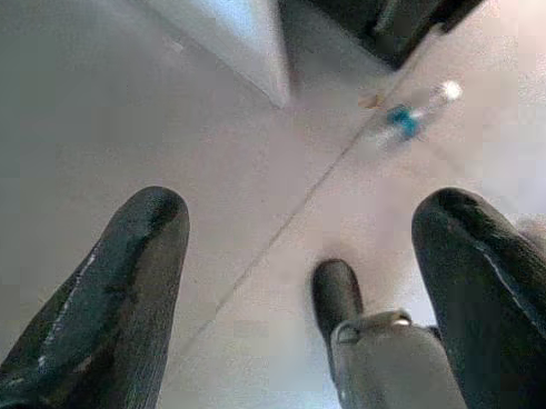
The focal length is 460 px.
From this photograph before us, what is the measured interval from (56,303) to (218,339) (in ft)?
2.108

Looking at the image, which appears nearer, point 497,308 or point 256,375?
point 497,308

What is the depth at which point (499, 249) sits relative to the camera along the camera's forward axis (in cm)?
7.4

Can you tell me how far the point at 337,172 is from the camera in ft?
2.126

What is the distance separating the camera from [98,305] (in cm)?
6.2

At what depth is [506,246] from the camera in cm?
7.5

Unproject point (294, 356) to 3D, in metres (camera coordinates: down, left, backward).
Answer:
(0.220, -0.031, -0.668)

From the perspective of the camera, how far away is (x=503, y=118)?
0.623 m

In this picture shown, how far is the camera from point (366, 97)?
2.088 feet

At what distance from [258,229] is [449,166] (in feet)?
0.929

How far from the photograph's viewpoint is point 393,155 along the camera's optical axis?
0.639 m

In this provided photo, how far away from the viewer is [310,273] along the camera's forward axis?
2.163ft

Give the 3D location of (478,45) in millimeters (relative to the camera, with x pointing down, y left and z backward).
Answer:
(-220, -283, -620)

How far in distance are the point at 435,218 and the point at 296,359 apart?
613 millimetres

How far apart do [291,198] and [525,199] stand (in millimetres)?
323

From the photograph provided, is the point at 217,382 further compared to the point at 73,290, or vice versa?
the point at 217,382

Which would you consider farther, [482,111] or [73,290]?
[482,111]

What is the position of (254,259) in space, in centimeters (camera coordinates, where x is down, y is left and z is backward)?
(8.0, 2.8, -66.6)

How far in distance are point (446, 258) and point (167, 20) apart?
64.5 centimetres

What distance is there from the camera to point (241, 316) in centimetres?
67.2

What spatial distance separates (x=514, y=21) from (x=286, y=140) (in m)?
0.351
